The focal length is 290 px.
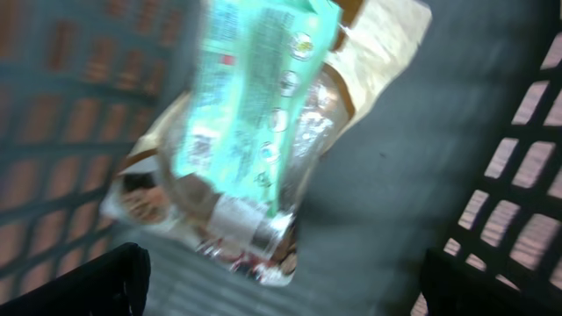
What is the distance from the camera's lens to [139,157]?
0.688 feet

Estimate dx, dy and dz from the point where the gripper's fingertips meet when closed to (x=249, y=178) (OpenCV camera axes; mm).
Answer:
(-18, -22, 70)

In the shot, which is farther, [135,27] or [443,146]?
[443,146]

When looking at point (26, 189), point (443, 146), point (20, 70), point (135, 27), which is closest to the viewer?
point (20, 70)

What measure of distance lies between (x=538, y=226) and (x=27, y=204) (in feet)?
0.860

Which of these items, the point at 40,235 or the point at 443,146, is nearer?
the point at 40,235

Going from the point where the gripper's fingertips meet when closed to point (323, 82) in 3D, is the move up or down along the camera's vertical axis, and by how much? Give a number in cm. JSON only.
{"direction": "up", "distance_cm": 7.9}

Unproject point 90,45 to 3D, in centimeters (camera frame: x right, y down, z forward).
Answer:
(-10.0, -6.0, 14.8)

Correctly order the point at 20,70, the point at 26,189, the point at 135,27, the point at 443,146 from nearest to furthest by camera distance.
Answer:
the point at 20,70 → the point at 26,189 → the point at 135,27 → the point at 443,146

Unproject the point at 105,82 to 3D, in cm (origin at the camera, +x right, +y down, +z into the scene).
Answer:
(-10.4, -4.5, 16.6)

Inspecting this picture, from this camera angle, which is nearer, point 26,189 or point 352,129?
point 26,189

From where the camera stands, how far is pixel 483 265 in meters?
0.159

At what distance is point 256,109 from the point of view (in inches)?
6.07

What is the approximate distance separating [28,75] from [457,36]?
0.813ft

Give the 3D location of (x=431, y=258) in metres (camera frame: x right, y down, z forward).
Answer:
(0.047, 0.032, 0.090)

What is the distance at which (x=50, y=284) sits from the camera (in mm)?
64

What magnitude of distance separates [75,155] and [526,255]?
0.248 metres

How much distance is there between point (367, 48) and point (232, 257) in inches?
6.63

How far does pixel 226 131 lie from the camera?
0.544 feet

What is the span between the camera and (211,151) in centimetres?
17.3

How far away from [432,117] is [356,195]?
0.078m

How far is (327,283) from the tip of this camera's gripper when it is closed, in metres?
0.151

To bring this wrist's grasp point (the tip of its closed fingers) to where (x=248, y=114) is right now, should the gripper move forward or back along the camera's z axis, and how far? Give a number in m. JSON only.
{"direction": "forward", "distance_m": 0.063}

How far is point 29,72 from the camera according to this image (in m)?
0.127

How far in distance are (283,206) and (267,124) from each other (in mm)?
57

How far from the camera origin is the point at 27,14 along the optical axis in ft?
0.386

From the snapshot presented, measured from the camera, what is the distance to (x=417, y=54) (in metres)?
0.198
